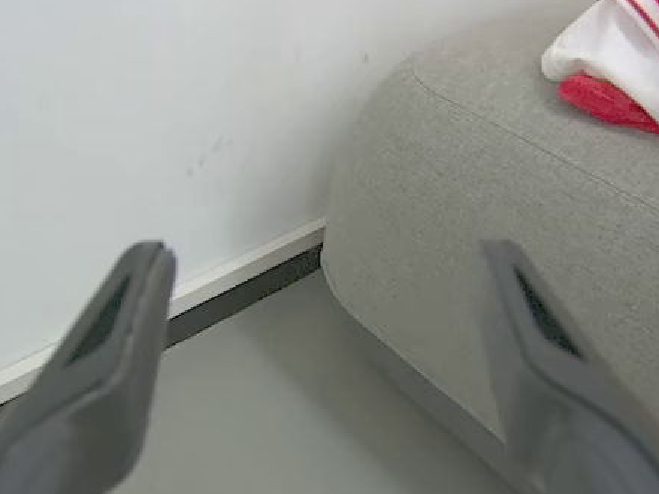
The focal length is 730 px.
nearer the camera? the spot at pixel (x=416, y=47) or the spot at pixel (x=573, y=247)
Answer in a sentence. The spot at pixel (x=573, y=247) is nearer the lens.
